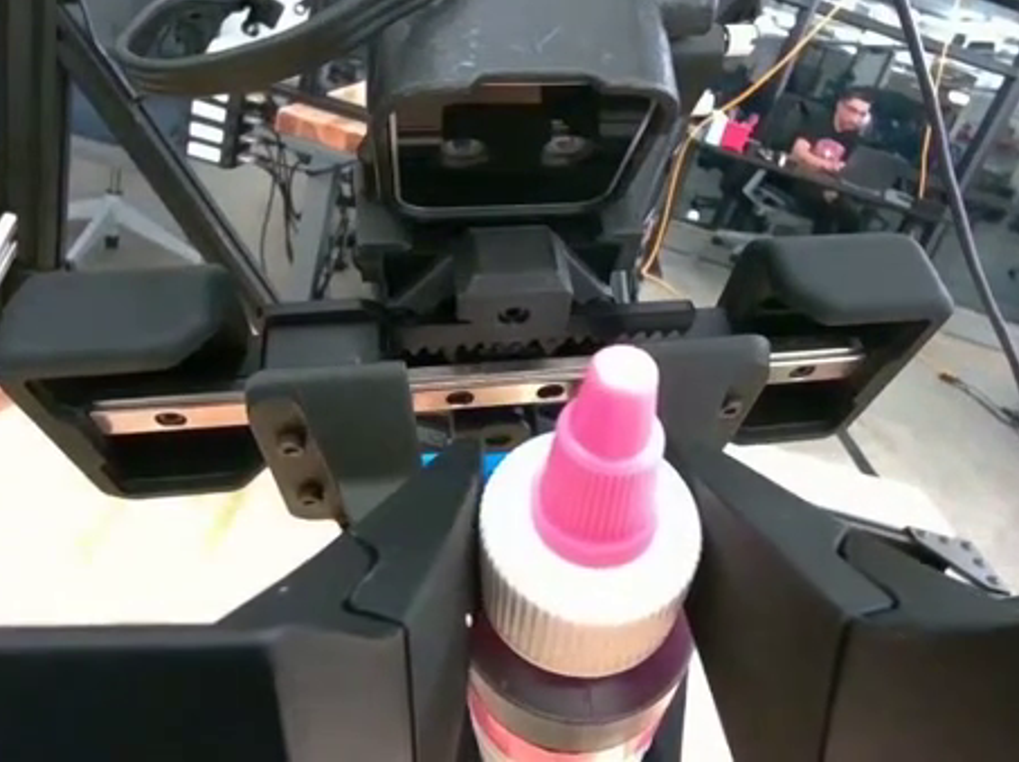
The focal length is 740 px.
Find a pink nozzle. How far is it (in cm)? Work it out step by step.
Location: (597, 515)
Endpoints: (550, 450), (660, 460)
Size in the image = √((660 - 550)² + (460 - 450)²) = 110 px
Physical size ≈ 1.2 cm
Distance = focal length · physical size / size in the image = 740 · 1.2 / 110 = 8.1 cm
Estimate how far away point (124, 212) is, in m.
2.411
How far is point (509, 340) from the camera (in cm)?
15.1
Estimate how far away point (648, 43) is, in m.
0.116
